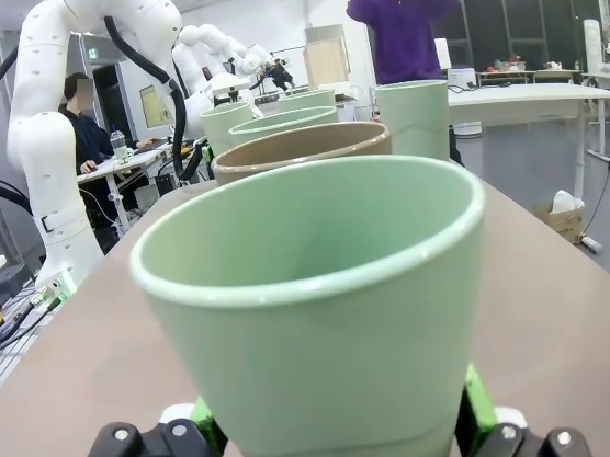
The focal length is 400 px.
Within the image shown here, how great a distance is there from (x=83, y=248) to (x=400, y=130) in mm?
642

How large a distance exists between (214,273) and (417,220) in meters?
0.061

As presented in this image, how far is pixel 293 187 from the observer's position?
123mm

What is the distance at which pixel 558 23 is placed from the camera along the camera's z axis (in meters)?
4.653

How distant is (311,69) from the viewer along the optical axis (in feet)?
7.319

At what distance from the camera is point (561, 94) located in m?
1.468

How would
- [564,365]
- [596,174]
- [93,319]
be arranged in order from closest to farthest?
1. [564,365]
2. [93,319]
3. [596,174]

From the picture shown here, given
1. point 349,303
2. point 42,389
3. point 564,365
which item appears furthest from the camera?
point 42,389

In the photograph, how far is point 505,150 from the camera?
12.707 feet

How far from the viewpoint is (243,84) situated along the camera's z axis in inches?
30.45

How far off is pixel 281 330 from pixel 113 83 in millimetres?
6730

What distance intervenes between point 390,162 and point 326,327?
67 mm

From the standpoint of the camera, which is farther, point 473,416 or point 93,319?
point 93,319

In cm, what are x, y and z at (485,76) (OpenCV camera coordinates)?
(258.4, -223.7, 499.1)

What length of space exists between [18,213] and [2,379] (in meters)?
4.137

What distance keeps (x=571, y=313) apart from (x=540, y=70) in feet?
20.673

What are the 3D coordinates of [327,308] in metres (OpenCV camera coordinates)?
(0.003, 0.012, 0.060)

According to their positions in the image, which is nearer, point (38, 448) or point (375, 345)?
point (375, 345)

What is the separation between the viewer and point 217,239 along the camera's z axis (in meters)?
0.113

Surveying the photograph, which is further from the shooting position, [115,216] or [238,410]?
[115,216]

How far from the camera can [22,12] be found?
3.248 meters

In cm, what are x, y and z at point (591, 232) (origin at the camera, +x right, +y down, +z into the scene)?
(181.4, 0.7, 202.9)

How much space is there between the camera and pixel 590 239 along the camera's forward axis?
188.1 centimetres
